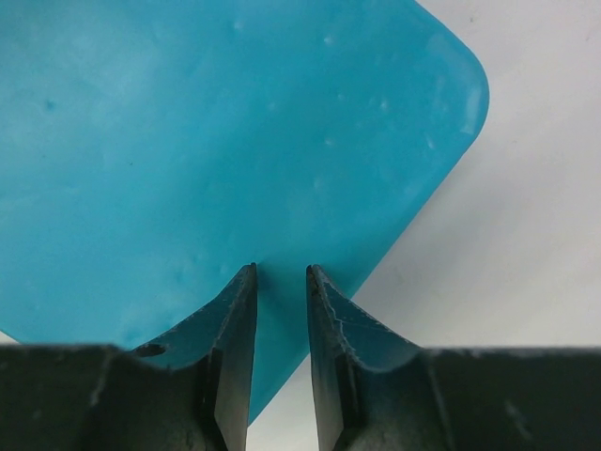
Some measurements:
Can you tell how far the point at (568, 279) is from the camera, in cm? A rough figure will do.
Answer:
about 24 cm
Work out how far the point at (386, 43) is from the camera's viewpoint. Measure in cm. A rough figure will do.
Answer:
about 15 cm
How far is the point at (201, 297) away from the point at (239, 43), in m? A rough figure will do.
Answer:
about 0.09 m
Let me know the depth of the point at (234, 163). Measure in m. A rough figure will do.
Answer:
about 0.15 m
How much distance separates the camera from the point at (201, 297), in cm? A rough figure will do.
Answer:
about 15 cm
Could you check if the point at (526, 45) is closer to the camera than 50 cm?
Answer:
yes
